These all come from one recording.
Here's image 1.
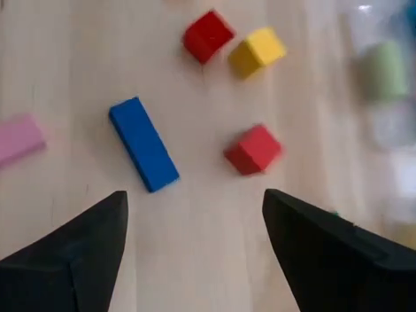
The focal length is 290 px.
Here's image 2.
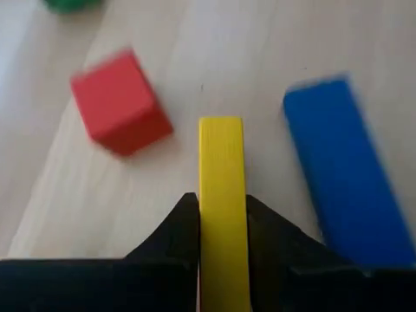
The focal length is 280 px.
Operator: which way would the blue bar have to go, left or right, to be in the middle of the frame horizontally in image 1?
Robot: Right.
